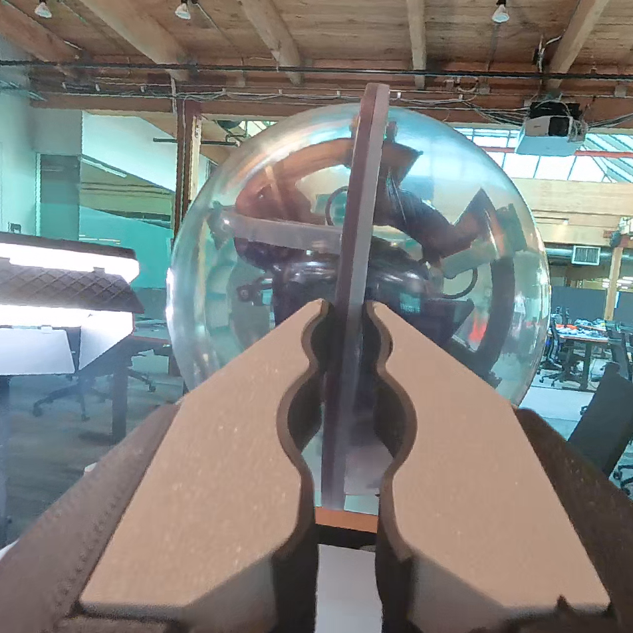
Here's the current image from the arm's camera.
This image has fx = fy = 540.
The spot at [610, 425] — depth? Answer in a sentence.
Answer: It's 117.9 cm away.
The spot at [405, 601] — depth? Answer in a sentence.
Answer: It's 6.9 cm away.
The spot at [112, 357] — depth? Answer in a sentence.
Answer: It's 393.8 cm away.
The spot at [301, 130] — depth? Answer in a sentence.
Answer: It's 17.2 cm away.
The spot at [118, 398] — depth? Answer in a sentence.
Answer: It's 373.1 cm away.
